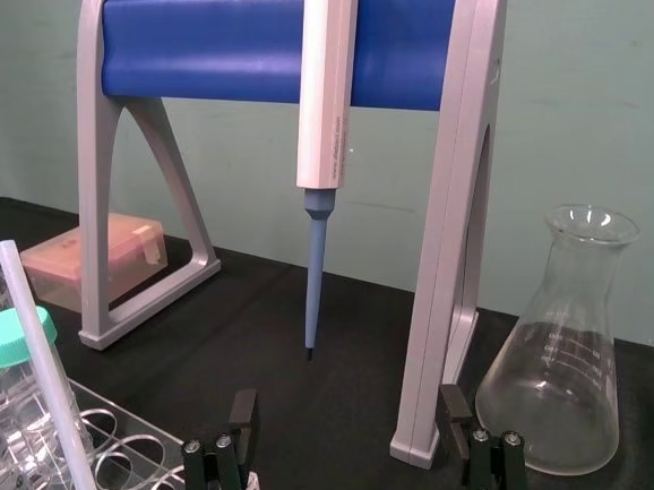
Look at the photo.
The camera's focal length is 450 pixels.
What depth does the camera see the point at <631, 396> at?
12.3 inches from the camera.
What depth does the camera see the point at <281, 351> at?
14.7 inches from the camera.
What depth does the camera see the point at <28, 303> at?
5.6 inches from the camera.
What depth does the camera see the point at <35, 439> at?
8.6 inches from the camera.
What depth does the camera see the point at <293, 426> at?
11.9 inches from the camera.
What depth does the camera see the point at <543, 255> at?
24.3 inches from the camera.
